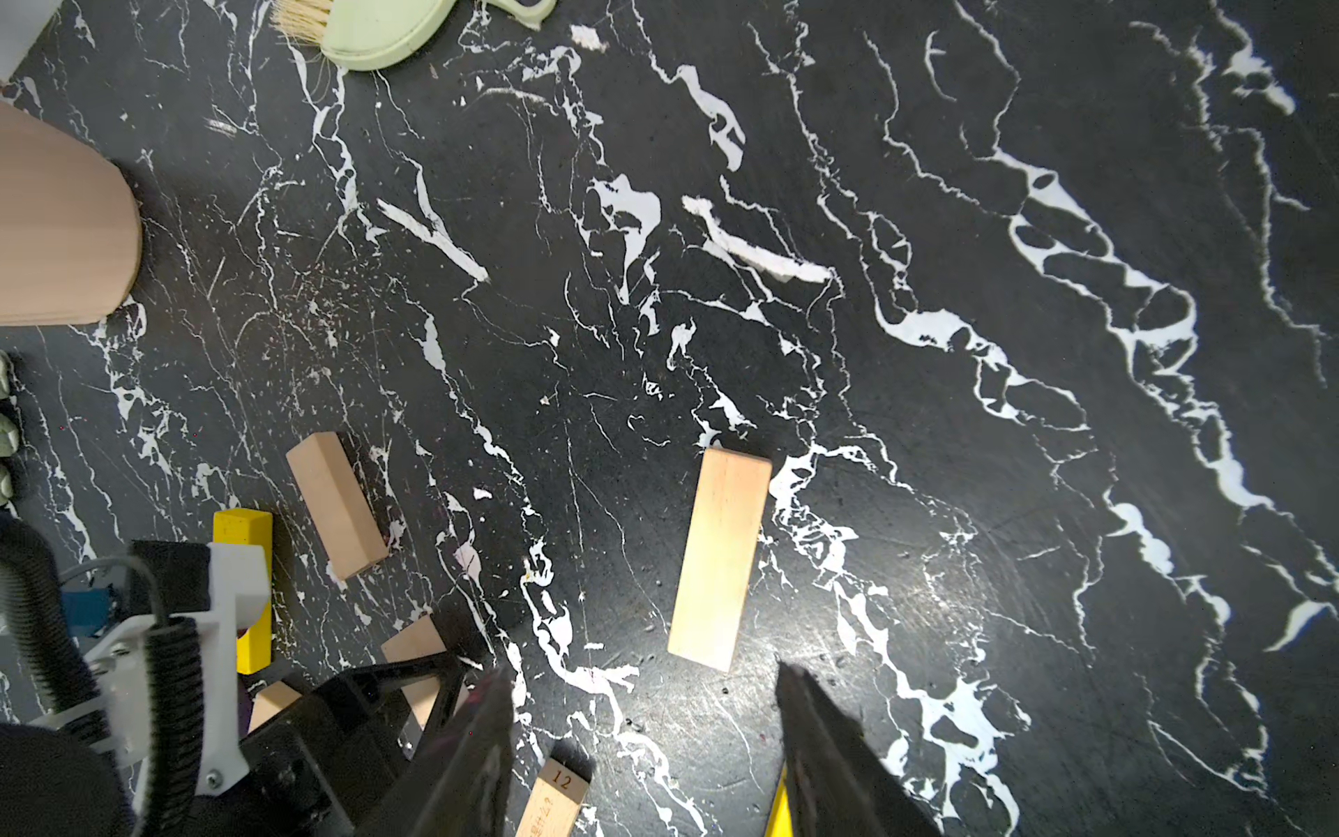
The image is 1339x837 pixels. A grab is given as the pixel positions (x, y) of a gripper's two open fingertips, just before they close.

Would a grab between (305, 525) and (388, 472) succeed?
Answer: Yes

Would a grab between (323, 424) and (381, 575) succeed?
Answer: Yes

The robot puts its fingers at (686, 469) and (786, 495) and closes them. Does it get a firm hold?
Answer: Yes

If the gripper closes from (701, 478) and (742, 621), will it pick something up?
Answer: No

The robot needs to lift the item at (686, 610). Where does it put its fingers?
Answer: [[667, 537], [777, 568]]

